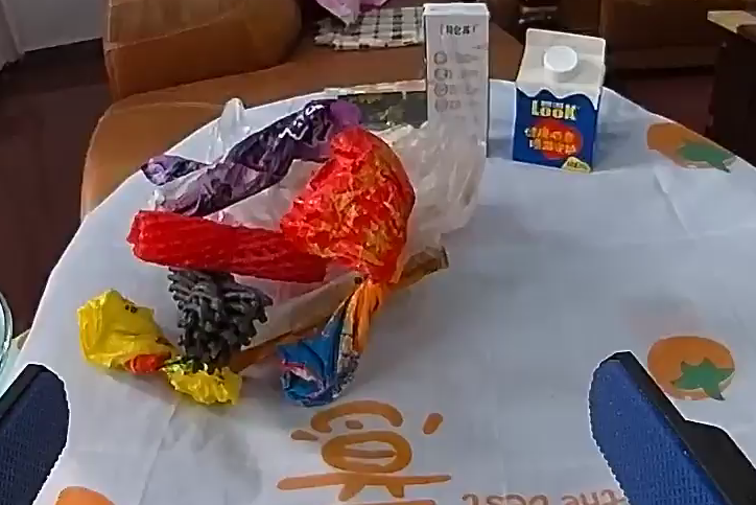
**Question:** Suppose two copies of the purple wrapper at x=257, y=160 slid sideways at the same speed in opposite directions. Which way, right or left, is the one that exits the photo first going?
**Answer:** left

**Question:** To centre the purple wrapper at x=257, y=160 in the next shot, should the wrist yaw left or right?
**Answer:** left

